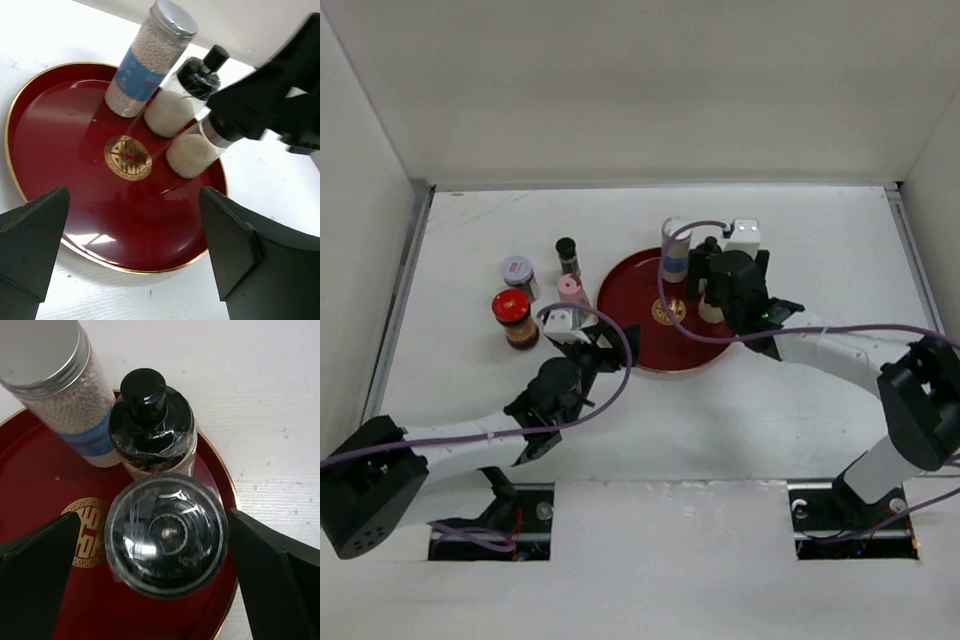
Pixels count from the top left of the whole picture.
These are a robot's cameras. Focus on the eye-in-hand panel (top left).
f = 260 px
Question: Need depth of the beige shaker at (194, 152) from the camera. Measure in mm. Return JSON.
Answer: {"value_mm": 345}

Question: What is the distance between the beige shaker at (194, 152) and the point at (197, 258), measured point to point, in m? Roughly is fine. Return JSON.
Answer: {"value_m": 0.13}

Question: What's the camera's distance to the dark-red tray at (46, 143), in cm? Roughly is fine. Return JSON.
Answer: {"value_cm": 29}

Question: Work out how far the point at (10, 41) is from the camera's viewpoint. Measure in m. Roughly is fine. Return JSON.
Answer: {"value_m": 0.34}

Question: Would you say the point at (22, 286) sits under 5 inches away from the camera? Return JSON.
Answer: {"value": true}

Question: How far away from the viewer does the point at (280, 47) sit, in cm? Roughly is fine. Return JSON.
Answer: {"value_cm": 80}

